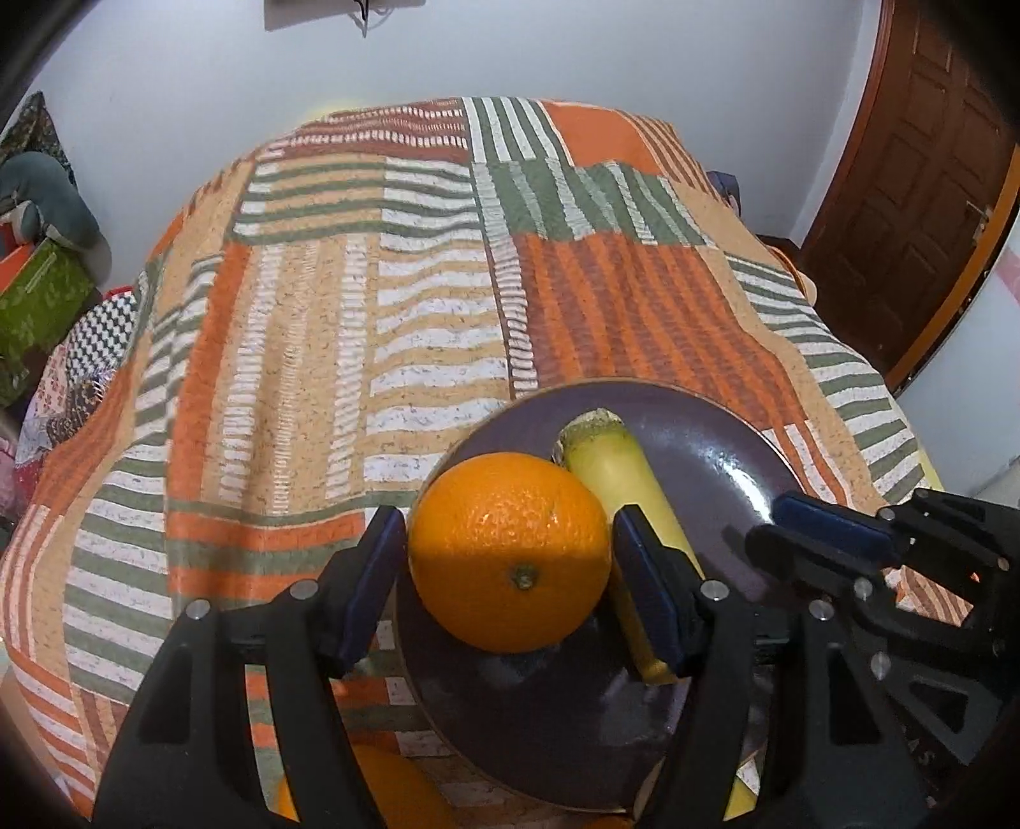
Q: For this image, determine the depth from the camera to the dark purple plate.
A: roughly 0.111 m
